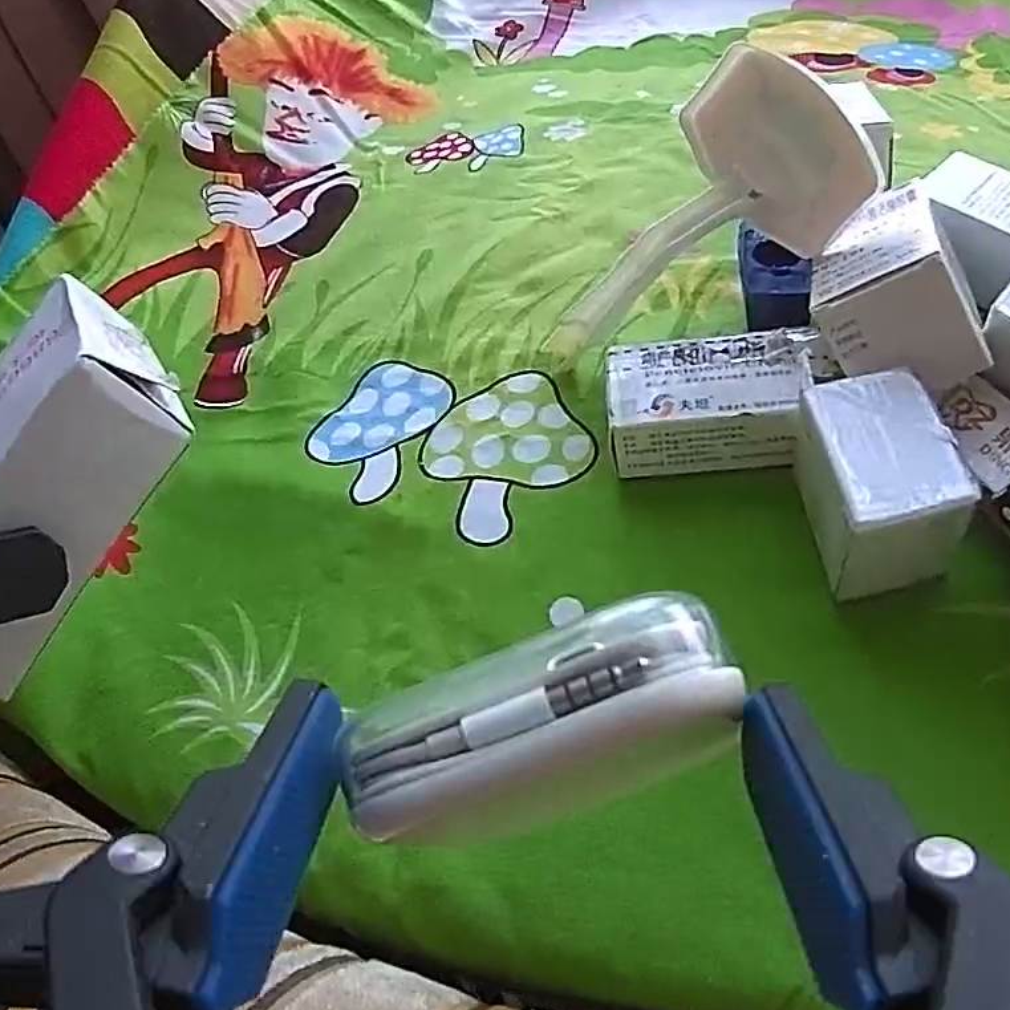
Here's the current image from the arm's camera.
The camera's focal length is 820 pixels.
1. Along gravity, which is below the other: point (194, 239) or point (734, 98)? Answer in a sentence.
Point (194, 239) is lower.
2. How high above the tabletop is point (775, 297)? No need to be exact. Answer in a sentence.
Its height is 24 millimeters.
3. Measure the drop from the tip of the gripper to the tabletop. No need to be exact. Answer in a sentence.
The drop is 76 millimeters.
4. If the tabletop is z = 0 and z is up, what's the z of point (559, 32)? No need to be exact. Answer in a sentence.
Its height is 0 millimeters.
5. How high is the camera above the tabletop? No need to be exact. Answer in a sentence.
The camera is at 199 millimeters.
